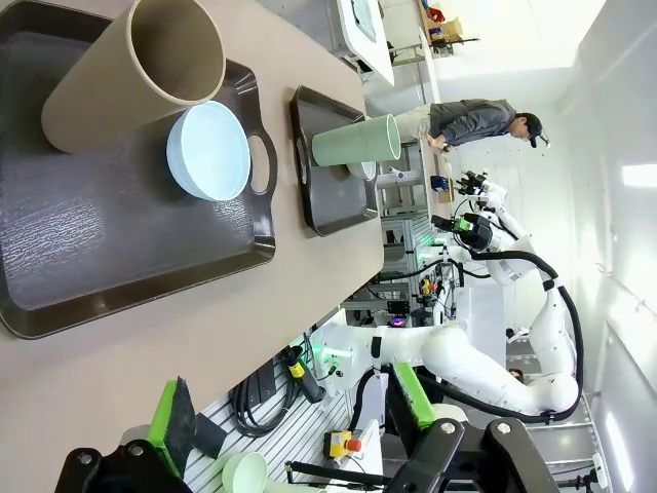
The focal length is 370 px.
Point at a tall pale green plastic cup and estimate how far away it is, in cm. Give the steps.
Position in the image: (373, 139)
Endpoints: (351, 124), (360, 161)
Size in pixels = √((360 − 351)² + (161 − 124)²) = 38 px
True size ≈ 7.2 cm
Distance = focal length × true size ÷ size in pixels = 370 × 7.2 ÷ 38 = 70.1 cm
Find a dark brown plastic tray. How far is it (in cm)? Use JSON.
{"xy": [104, 236], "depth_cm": 31.4}
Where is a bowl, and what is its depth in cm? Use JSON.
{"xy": [208, 154], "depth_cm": 38.2}
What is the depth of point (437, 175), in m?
2.520
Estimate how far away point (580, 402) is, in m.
3.054
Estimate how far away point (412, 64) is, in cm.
347.7
